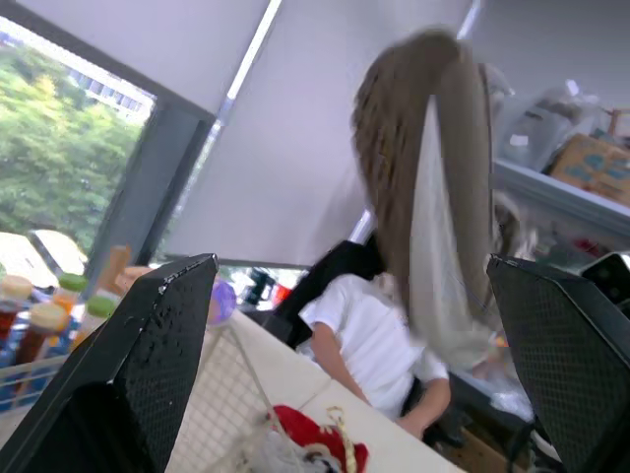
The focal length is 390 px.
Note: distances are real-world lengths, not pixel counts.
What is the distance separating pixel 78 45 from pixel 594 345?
0.925 m

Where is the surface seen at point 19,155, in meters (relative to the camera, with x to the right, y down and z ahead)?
(-0.651, -0.178, 0.830)

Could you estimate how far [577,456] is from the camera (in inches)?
2.69

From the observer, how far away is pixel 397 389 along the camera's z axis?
1228mm

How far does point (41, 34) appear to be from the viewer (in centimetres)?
67.7

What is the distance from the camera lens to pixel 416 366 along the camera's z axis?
4.224ft

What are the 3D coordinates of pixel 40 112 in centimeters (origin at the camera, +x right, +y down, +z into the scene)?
(-60.5, -27.1, 83.2)

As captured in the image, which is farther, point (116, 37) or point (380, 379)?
point (380, 379)

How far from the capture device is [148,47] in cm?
85.3

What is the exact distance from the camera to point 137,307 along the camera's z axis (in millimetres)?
68

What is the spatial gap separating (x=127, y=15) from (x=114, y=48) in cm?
7.3

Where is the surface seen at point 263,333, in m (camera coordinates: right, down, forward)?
(-0.122, 0.215, 0.862)

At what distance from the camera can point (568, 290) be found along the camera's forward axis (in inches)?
2.85

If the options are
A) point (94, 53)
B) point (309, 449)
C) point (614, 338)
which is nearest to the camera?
point (614, 338)

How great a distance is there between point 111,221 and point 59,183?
16.1 cm

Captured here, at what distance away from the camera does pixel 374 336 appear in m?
1.254

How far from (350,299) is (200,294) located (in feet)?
4.132

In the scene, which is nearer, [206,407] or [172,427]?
[172,427]

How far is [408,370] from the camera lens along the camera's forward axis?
126.5 cm

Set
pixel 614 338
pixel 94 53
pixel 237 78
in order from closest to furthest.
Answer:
1. pixel 614 338
2. pixel 94 53
3. pixel 237 78

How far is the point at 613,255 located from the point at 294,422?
459mm

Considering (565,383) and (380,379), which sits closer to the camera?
(565,383)

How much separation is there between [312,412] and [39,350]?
43.3 cm
